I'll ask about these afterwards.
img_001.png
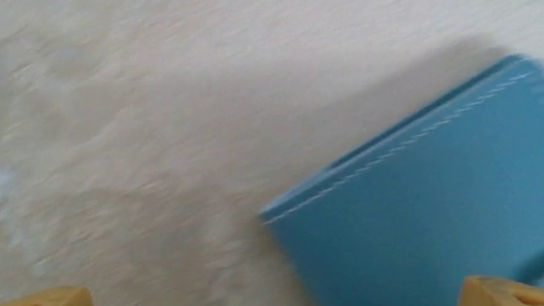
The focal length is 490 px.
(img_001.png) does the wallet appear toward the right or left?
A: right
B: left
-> A
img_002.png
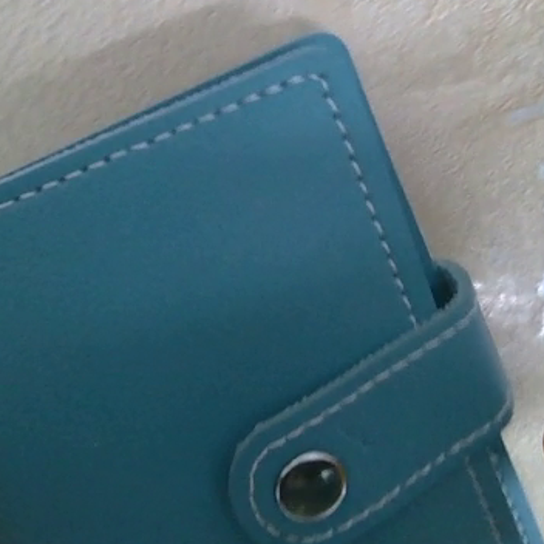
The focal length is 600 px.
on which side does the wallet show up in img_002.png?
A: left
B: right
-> A
